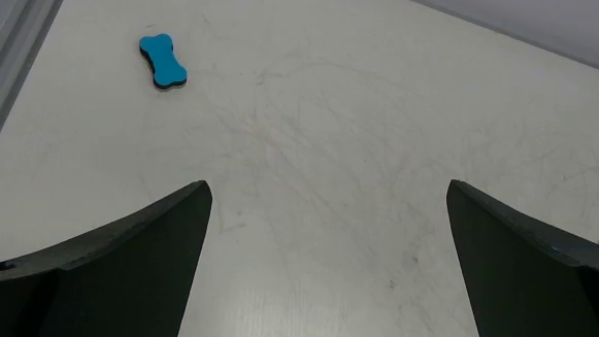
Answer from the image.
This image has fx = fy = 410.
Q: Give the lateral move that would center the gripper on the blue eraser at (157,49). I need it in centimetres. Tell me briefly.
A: Estimate: 21.4 centimetres left.
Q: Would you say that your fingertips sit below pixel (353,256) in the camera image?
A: No.
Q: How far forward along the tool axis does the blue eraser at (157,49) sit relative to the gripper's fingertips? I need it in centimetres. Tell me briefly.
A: Around 31.8 centimetres forward.
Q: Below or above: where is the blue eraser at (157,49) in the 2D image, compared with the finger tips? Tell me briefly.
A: In the 2D image, the blue eraser at (157,49) is above the finger tips.
